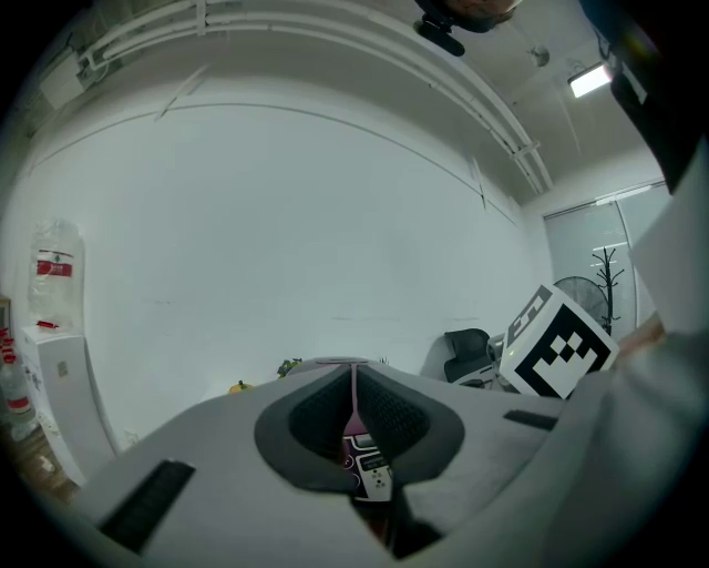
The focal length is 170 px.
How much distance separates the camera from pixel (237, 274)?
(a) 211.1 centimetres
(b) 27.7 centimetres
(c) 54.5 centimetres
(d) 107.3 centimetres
(c) 54.5 centimetres
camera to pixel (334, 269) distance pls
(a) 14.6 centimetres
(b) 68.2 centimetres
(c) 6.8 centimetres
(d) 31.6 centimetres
(b) 68.2 centimetres
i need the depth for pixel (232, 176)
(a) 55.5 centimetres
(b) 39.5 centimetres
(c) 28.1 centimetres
(a) 55.5 centimetres
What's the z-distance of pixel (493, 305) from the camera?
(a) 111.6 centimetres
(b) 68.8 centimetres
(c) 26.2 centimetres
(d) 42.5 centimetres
(a) 111.6 centimetres
